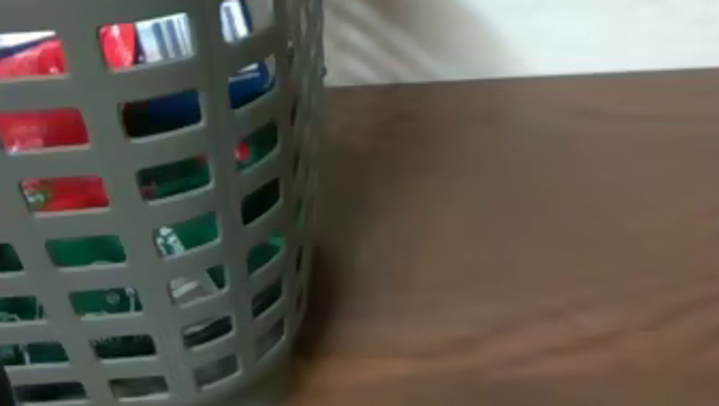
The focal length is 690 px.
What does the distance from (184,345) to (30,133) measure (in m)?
0.10

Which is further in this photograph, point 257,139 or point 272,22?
point 257,139

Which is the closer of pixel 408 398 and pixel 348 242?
pixel 408 398

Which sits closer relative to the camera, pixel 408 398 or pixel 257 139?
pixel 257 139

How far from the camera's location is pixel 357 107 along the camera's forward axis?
59.8cm

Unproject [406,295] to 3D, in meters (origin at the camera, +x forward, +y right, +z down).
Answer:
(0.386, 0.027, 0.051)

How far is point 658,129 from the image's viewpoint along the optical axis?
20.40 inches

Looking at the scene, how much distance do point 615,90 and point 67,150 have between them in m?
0.49

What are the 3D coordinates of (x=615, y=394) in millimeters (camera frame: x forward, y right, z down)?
(314, 118, 88)

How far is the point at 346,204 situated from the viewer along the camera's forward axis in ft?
1.54

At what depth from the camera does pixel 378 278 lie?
1.318 feet

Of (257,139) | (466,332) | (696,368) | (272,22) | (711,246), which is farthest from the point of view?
(711,246)

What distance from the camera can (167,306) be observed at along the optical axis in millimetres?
249

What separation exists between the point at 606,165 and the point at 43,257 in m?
0.38

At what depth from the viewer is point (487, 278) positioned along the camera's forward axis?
1.285ft

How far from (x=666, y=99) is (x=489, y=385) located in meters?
0.35

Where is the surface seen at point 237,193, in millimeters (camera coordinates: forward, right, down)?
(236, -40, -3)

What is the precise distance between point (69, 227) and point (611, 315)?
264mm

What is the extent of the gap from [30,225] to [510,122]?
1.319 ft

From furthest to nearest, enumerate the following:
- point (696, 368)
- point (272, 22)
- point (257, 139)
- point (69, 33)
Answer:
point (696, 368) → point (257, 139) → point (272, 22) → point (69, 33)

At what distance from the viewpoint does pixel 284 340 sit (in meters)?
0.30

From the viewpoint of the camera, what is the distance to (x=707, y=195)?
0.44 meters

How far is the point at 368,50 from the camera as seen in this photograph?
24.16 inches
